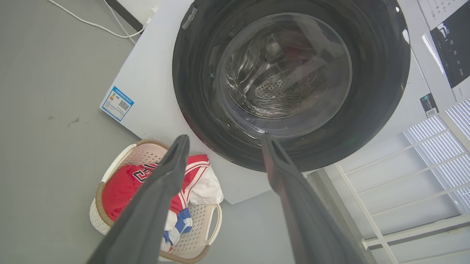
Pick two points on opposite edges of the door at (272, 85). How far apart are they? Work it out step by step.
Real size ≈ 48.5 cm
Edges: (174, 85), (404, 85)
Apparent size = 404 − 174 = 230 px
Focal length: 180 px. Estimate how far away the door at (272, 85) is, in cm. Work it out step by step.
Distance = focal length × real size ÷ apparent size = 180 × 48.5 ÷ 230 = 38.0 cm
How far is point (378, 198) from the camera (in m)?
1.645
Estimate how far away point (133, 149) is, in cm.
45.5
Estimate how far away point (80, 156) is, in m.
0.486
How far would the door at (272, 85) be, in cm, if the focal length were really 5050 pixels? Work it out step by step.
Distance = focal length × real size ÷ apparent size = 5050 × 48.5 ÷ 230 = 1064.9 cm
